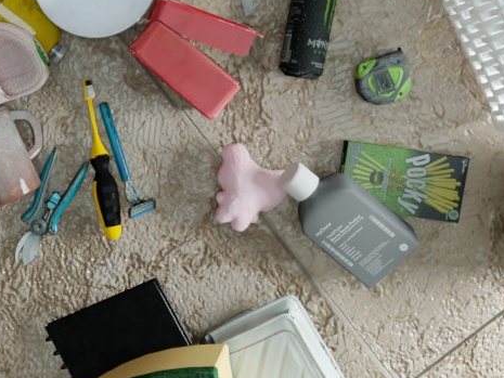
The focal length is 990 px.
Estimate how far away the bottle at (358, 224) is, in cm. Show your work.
Edges: (287, 169), (400, 264)
Physical size ≈ 17.5 cm
Apparent size = √((400 − 287)² + (264 − 169)²) = 148 px
Depth = focal length × physical size ÷ apparent size = 990 × 17.5 ÷ 148 = 117.1 cm
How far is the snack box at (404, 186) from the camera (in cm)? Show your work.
Edges: (340, 170), (464, 189)
Physical size ≈ 15.2 cm
Apparent size = √((464 − 340)² + (189 − 170)²) = 125 px
Depth = focal length × physical size ÷ apparent size = 990 × 15.2 ÷ 125 = 120.4 cm
